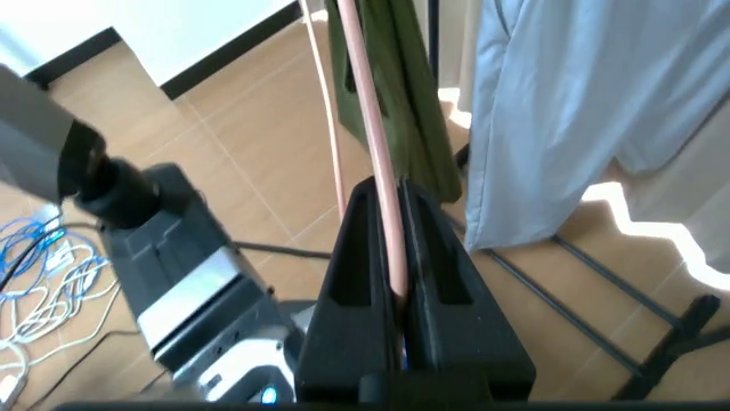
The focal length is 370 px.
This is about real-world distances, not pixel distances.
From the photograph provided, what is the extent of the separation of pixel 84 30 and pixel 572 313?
113.81 inches

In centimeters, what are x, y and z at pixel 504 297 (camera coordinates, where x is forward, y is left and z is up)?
(101.6, -38.9, -25.1)

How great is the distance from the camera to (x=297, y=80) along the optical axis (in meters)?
1.750

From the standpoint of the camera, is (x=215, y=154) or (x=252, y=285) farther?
(x=215, y=154)

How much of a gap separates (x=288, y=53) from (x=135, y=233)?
1563 mm

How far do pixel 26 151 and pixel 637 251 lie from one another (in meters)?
1.254

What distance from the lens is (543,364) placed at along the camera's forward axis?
923mm

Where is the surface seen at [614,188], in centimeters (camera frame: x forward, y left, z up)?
(107.7, -73.4, 4.9)

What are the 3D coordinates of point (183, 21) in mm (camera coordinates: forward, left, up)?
(1810, 882, 907)

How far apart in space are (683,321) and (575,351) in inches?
10.08

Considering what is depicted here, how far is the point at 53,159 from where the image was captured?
0.391 metres

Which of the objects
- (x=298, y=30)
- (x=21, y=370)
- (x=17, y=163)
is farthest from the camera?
(x=298, y=30)

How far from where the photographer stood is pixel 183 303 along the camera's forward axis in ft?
1.478

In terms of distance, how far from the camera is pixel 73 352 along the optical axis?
1.308 meters

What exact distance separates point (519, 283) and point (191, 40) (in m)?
1.894

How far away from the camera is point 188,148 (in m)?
1.718

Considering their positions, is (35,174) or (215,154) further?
(215,154)

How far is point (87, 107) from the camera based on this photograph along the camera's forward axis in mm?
2091

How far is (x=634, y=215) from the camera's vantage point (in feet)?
3.332

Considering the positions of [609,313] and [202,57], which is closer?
[609,313]

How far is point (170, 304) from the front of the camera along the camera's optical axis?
45.5 centimetres

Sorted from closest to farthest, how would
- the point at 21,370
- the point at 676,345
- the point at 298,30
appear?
the point at 676,345 < the point at 21,370 < the point at 298,30

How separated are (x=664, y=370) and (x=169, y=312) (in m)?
1.034
